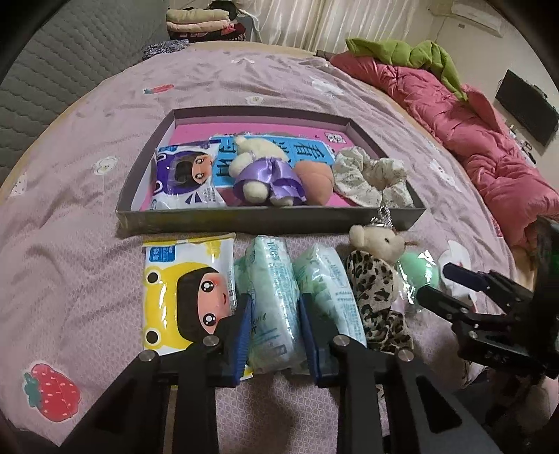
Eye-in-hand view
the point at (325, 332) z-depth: 8.5 cm.
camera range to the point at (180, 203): 15.7 cm.
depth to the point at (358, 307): 12.3 cm.
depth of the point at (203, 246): 15.3 cm.
